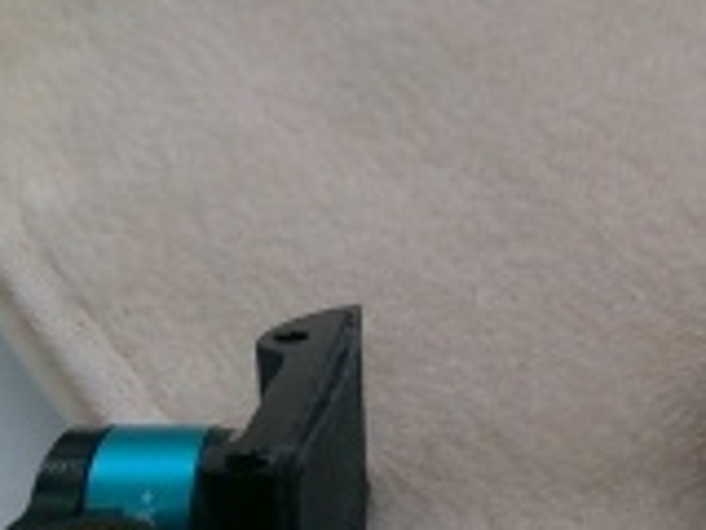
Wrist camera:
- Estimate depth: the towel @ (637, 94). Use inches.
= 5.0
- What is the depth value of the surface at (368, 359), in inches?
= 4.1
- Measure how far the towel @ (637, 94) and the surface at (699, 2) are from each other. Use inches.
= 0.9
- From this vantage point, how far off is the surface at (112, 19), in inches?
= 6.2
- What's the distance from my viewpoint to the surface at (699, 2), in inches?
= 5.4
